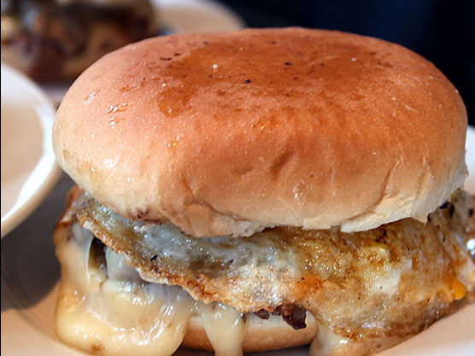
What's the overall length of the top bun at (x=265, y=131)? around 11.0 centimeters
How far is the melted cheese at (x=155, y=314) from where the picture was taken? around 28.4 centimeters
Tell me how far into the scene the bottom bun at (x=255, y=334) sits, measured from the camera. around 28.3 centimeters
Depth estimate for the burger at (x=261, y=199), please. around 26.0 centimeters
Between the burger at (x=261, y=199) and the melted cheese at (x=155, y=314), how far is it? around 5.0 centimeters
